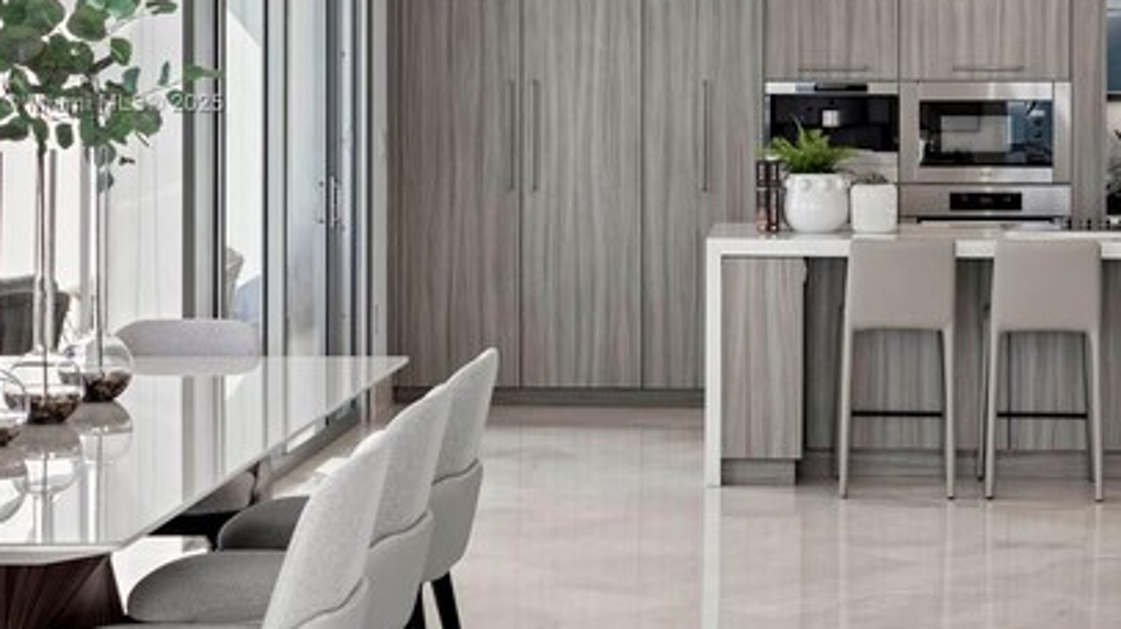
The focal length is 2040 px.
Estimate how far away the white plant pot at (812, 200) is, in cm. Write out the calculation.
Edge pixels: (783, 203), (849, 203)
Actual span: about 24.6 cm
Apparent span = 849 - 783 = 66 px
Distance from the camera = focal length * actual span / apparent span = 2040 * 24.6 / 66 = 760.4 cm
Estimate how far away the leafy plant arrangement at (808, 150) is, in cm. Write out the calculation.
Edge pixels: (767, 153), (850, 152)
Actual span: about 31.5 cm
Apparent span = sqrt((850 - 767)^2 + (153 - 152)^2) = 83 px
Distance from the camera = focal length * actual span / apparent span = 2040 * 31.5 / 83 = 774.2 cm
